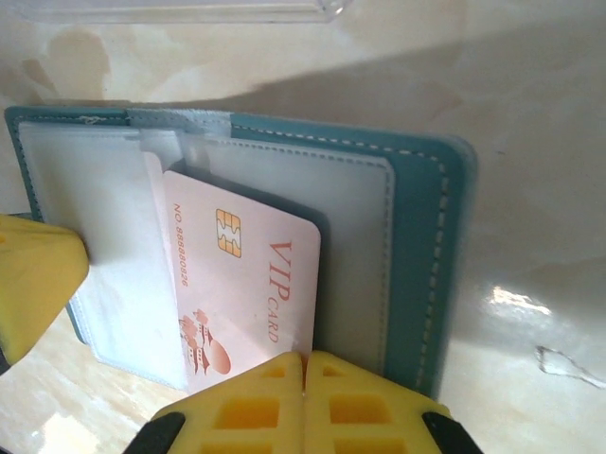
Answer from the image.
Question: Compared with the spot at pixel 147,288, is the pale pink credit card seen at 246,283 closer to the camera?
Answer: Yes.

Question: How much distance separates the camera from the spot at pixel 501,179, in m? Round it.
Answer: 0.08m.

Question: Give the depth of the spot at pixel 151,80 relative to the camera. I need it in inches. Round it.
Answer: 4in.

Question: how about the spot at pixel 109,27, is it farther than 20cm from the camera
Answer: No.

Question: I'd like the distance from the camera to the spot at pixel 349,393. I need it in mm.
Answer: 70mm.

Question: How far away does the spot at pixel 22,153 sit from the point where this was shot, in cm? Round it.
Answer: 13cm.

